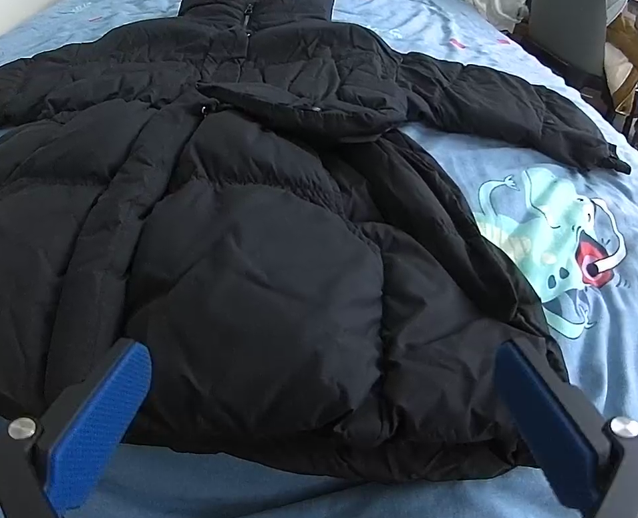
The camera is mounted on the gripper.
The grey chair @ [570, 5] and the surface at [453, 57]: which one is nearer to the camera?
Closer: the surface at [453, 57]
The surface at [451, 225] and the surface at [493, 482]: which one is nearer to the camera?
Closer: the surface at [493, 482]
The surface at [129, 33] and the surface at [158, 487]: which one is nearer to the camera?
Closer: the surface at [158, 487]
